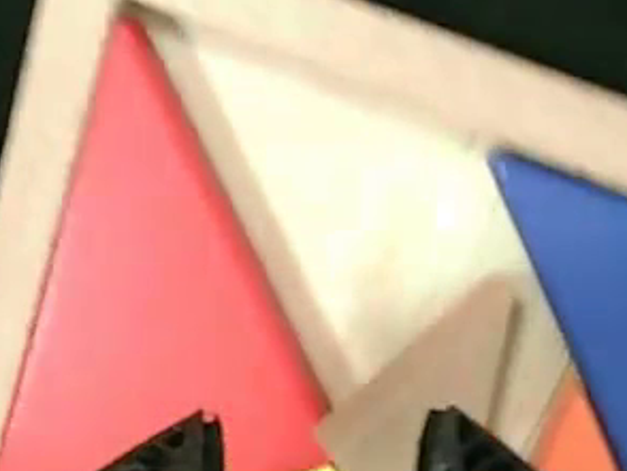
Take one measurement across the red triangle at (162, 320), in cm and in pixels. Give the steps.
Actual size ≈ 4.1 cm
Endpoints: (40, 288), (306, 358)
Apparent size = √((306 - 40)² + (358 - 288)²) = 275 px
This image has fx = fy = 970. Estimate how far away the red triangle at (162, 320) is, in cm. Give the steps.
Depth = focal length · actual size / apparent size = 970 · 4.1 / 275 = 14.5 cm
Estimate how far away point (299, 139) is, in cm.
13.8
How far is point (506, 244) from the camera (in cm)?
13.9
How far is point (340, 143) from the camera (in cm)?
13.8
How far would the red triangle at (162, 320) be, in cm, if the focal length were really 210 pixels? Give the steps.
Depth = focal length · actual size / apparent size = 210 · 4.1 / 275 = 3.1 cm
